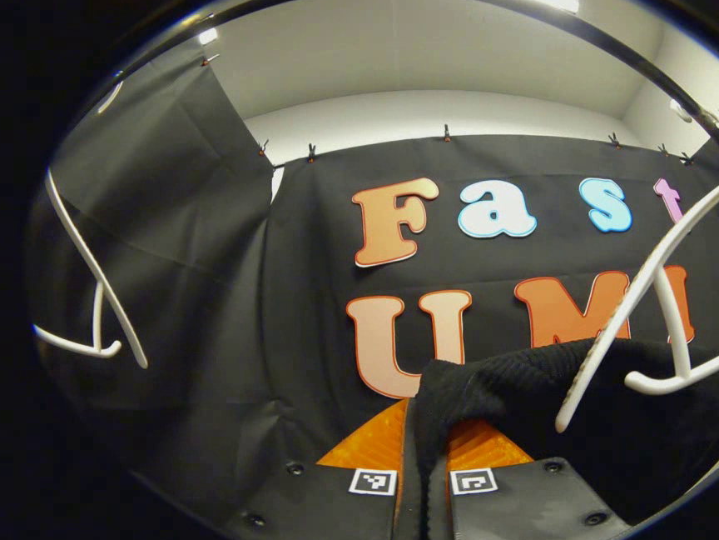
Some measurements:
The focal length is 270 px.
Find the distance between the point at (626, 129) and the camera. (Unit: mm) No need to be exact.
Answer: 986 millimeters
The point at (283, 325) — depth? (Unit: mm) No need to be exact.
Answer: 768 millimeters
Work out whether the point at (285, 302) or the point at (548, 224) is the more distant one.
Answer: The point at (285, 302)
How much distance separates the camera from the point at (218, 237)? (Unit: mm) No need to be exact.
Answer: 703 millimeters
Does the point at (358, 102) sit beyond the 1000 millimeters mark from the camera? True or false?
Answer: True
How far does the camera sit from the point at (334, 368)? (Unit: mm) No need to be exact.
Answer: 712 millimeters
